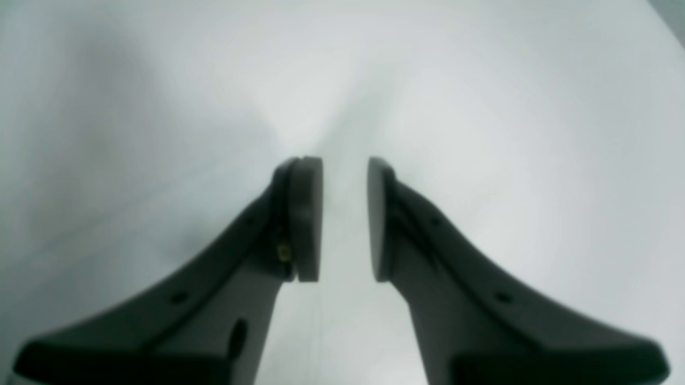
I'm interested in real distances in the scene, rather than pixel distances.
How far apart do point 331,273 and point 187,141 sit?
0.469 feet

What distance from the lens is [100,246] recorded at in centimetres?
18.8

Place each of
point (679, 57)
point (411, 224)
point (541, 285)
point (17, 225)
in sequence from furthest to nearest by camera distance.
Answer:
1. point (679, 57)
2. point (541, 285)
3. point (17, 225)
4. point (411, 224)

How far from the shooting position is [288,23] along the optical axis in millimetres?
252

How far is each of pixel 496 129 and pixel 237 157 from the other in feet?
0.758

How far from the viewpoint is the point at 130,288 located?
186mm

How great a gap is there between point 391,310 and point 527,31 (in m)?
0.316

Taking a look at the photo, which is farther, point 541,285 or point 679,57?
point 679,57

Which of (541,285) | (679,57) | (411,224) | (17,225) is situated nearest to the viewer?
(411,224)

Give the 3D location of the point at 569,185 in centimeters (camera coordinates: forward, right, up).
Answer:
(27.8, 21.5, 0.7)

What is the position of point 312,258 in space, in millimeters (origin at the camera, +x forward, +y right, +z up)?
(96, -10, -21)

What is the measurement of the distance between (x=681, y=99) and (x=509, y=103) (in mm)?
237

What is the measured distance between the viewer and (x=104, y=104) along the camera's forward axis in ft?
0.682

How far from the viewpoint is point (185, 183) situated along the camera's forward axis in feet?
0.681

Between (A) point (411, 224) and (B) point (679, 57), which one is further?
(B) point (679, 57)

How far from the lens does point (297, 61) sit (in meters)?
0.247

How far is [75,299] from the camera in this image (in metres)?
0.179

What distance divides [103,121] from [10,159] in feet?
0.194

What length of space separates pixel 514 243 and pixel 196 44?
1.017ft

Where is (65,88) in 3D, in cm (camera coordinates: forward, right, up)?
(20.5, -19.7, 7.4)

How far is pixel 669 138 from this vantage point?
316 millimetres

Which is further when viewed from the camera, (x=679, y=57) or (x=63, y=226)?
(x=679, y=57)

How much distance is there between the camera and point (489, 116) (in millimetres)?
275
